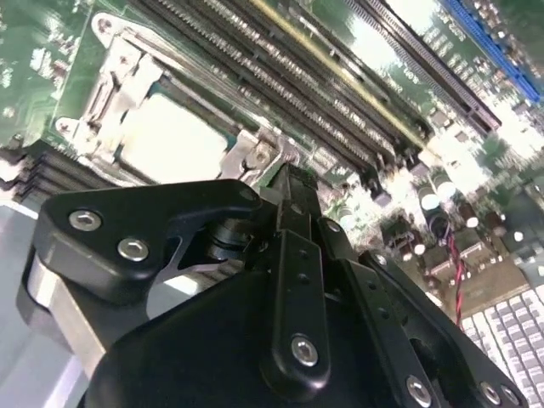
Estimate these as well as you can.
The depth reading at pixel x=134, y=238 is 8 centimetres.
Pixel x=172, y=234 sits 9 centimetres from the camera.
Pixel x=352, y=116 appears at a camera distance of 15 centimetres.
